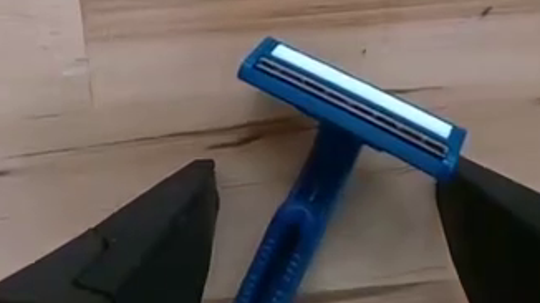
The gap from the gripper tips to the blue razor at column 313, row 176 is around 0.5 cm.
